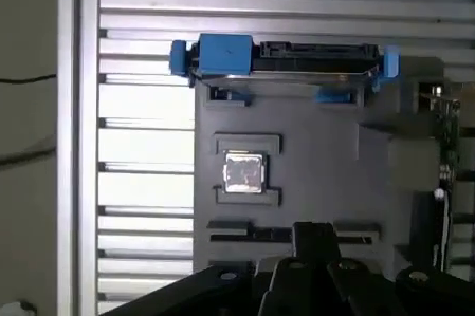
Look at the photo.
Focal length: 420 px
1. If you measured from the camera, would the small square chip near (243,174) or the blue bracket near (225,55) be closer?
The blue bracket.
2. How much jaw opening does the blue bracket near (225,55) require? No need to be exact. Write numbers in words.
Twenty-seven millimetres.
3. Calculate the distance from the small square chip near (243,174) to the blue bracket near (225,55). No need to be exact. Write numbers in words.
One hundred sixty-three millimetres.
